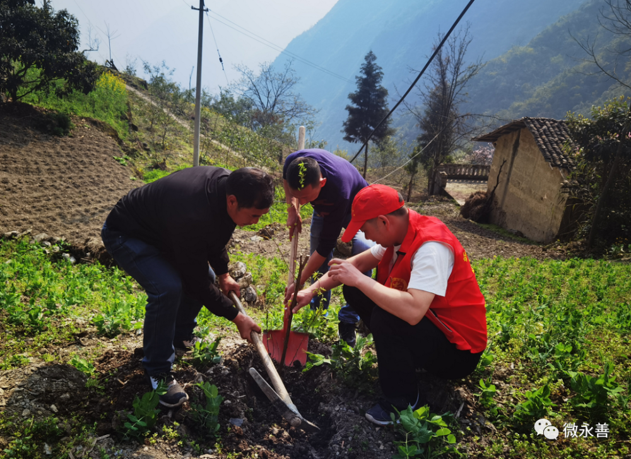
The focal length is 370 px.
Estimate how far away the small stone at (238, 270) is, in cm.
524.4
